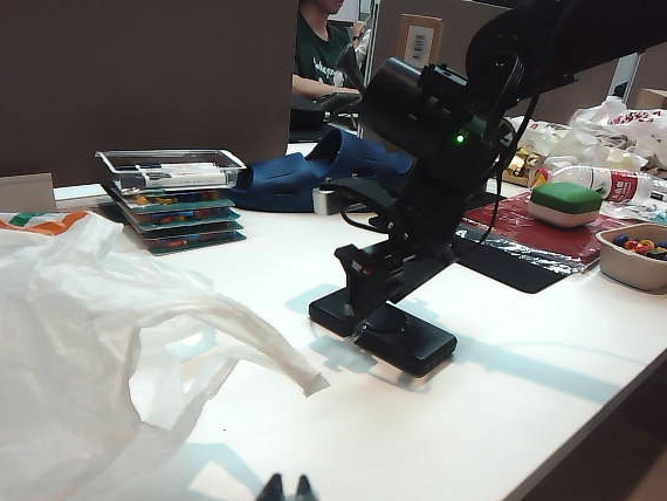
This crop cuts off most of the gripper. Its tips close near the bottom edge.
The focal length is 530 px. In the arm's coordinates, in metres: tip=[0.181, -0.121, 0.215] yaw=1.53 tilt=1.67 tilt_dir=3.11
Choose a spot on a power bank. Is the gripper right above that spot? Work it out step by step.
Power bank: at (387, 331)
Going straight down, the gripper lands: below the picture
Error right in the picture ≈ 0.057 m
Error up in the picture ≈ 0.373 m
Picture right, in the arm's axes = (cos(yaw), sin(yaw)) = (cos(1.53), sin(1.53)) = (0.041, 0.999)
Picture up, in the arm's axes = (-sin(yaw), cos(yaw)) = (-0.999, 0.041)
Move = error right × picture right + error up × picture up = 0.057 × (0.041, 0.999) + 0.373 × (-0.999, 0.041) = (-0.370, 0.072) m
New position = tip + move = (0.181, -0.121) + (-0.370, 0.072) = (-0.189, -0.049) m
Length of the move = √((-0.370)² + 0.072²) = 0.377 m
Lined up (within 0.02 m)? 0.377 ≥ 0.02, so no
